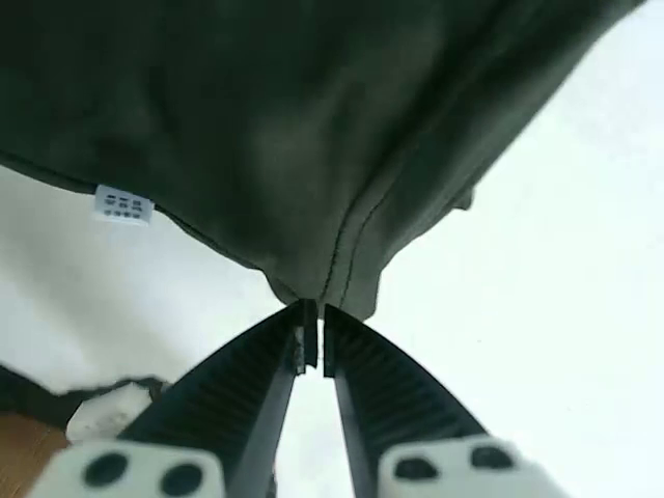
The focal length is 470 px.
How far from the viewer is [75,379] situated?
0.851 feet

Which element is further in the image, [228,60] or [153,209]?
[153,209]

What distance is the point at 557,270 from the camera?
0.17 metres

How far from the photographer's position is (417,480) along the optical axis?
0.237 ft

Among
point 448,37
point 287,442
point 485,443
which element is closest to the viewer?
point 485,443

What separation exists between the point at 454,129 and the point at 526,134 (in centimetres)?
2.2

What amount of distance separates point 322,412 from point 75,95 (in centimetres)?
17.7

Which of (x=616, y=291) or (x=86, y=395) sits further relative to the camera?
(x=86, y=395)

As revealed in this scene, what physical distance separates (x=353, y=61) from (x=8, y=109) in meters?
0.12

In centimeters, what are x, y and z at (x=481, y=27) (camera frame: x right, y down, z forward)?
(3.8, -6.0, 12.7)

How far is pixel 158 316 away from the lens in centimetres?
21.9

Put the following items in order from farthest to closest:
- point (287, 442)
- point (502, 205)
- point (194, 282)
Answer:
1. point (287, 442)
2. point (194, 282)
3. point (502, 205)

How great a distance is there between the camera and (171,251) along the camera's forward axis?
19.4 cm

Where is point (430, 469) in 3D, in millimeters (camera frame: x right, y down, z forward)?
(14, 35, 74)

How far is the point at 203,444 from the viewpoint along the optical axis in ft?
0.27

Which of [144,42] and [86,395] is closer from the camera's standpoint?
[144,42]

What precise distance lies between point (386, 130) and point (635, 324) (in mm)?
117

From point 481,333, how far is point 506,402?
0.04 meters

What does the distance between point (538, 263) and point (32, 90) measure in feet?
0.60

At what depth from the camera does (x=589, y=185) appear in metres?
0.15

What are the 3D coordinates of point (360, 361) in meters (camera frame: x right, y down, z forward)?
(0.004, 0.026, 0.107)

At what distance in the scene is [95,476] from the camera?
0.233 feet

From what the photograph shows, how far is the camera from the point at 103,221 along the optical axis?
191 millimetres
